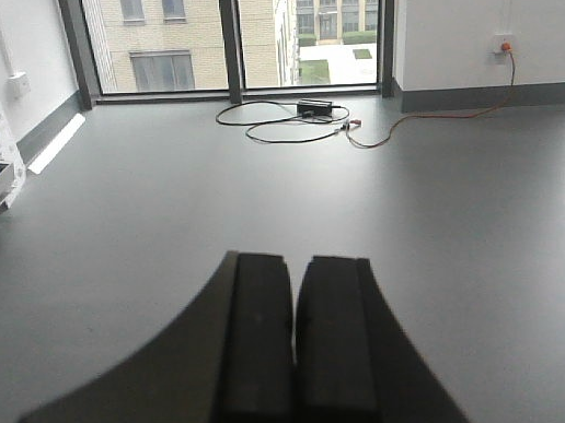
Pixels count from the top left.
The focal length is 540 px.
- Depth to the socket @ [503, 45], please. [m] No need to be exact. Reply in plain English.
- Relative to the camera, the socket @ [503, 45] sits at a depth of 2.50 meters.
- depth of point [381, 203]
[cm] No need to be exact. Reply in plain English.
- Point [381, 203] appears at a camera distance of 190 centimeters.
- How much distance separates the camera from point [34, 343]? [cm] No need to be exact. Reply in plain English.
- The distance between the lens and point [34, 343] is 141 centimeters.
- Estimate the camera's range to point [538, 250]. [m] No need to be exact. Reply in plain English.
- Point [538, 250] lies at roughly 1.61 meters from the camera.
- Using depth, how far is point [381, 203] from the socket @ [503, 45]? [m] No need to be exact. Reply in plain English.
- Point [381, 203] and the socket @ [503, 45] sit about 1.18 meters from each other.
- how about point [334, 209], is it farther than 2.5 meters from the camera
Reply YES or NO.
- NO
